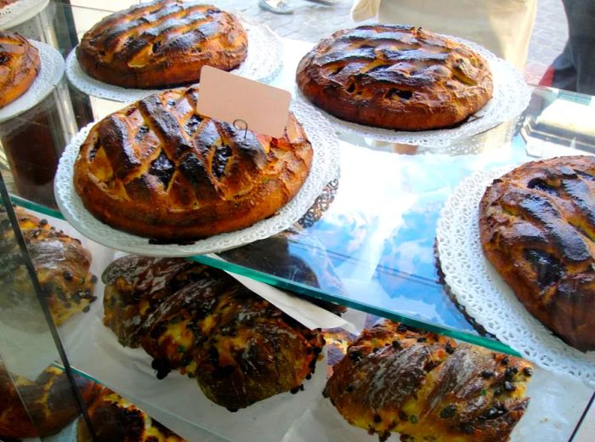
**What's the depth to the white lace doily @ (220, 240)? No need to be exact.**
92cm

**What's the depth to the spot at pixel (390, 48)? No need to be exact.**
115cm

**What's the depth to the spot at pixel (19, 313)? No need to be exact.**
112cm

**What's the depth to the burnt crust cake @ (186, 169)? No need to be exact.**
93cm

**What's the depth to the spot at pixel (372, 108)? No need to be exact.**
108cm

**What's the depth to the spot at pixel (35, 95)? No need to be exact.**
116cm

